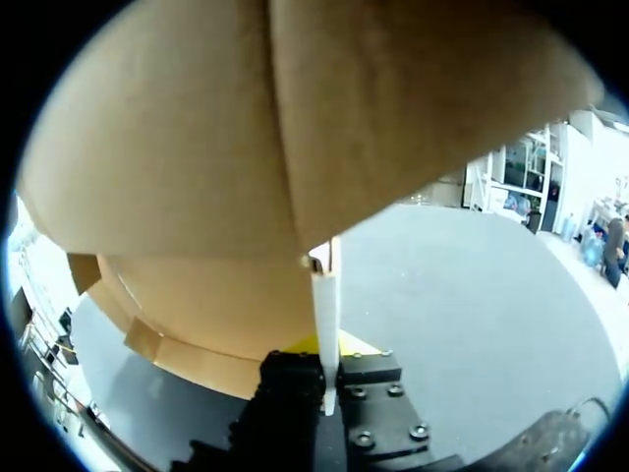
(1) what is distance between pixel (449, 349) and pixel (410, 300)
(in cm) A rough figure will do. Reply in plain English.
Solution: The Euclidean distance from pixel (449, 349) to pixel (410, 300) measures 8 centimeters.
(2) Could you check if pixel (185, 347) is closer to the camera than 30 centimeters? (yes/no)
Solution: yes
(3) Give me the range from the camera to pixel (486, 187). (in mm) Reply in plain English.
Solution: The z-distance from the camera to pixel (486, 187) is 2078 millimeters.
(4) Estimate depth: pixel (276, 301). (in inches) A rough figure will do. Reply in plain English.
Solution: Pixel (276, 301) is at a depth of 4 inches.
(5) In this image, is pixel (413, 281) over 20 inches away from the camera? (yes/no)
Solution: no
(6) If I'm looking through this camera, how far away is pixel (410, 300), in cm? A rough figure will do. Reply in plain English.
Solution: Relative to the camera, pixel (410, 300) sits at a depth of 23 centimeters.
